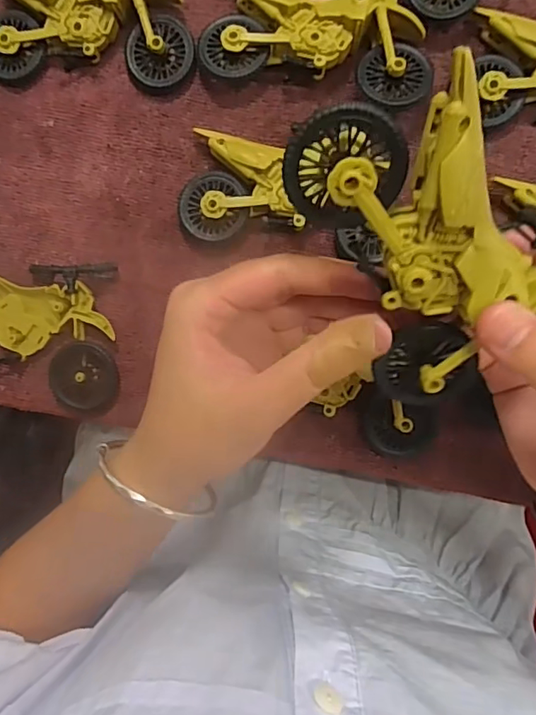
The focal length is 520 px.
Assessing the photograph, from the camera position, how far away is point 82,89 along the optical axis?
0.274 meters

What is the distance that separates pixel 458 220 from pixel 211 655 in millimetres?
186

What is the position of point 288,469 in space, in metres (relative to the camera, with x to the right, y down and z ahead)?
(0.013, 0.080, 0.381)

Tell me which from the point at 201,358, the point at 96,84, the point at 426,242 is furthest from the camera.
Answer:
the point at 96,84

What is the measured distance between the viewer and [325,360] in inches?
7.16

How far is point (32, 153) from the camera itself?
27.9cm

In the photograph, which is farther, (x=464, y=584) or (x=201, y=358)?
(x=464, y=584)

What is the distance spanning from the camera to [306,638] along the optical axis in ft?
0.729

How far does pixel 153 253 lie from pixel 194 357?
111 millimetres

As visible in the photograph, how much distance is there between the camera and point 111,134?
279 millimetres

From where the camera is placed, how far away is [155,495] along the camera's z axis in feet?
0.693

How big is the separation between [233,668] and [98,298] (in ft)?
0.627

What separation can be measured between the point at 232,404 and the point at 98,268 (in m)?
0.137

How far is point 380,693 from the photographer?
0.684 ft

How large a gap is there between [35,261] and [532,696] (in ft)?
1.010

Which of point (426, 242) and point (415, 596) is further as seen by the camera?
point (415, 596)

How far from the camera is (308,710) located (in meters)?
0.197

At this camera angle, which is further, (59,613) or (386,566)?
(386,566)

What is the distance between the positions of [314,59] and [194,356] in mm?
170

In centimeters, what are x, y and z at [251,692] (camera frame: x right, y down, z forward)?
(-0.7, 12.5, 19.9)

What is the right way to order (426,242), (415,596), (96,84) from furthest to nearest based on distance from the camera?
1. (415,596)
2. (96,84)
3. (426,242)

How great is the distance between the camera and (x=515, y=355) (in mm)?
174

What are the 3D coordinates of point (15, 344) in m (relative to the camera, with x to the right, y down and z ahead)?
(-0.141, -0.008, 0.278)
